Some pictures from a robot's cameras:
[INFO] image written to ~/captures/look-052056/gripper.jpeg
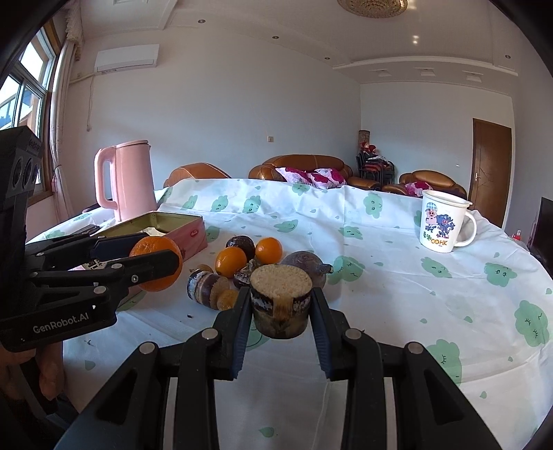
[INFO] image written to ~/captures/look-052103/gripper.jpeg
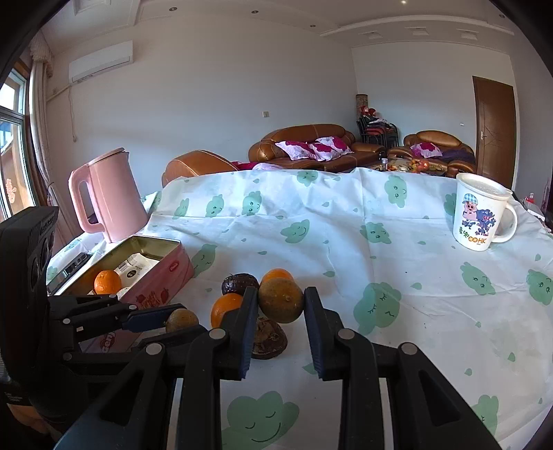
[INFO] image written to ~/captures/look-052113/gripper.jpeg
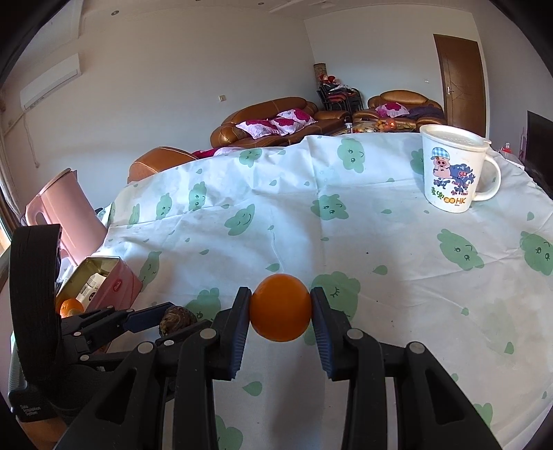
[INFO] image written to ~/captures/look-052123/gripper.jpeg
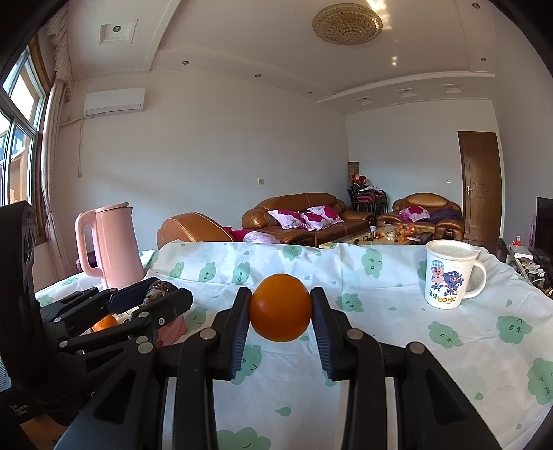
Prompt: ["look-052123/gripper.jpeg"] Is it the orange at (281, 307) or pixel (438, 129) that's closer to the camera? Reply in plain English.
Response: Of the orange at (281, 307) and pixel (438, 129), nearest the camera position is the orange at (281, 307).

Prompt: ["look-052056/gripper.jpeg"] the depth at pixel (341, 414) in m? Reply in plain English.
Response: Pixel (341, 414) is at a depth of 0.09 metres.

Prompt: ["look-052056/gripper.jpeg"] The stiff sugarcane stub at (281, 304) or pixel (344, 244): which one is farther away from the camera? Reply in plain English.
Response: Of the stiff sugarcane stub at (281, 304) and pixel (344, 244), the more remote from the camera is pixel (344, 244).

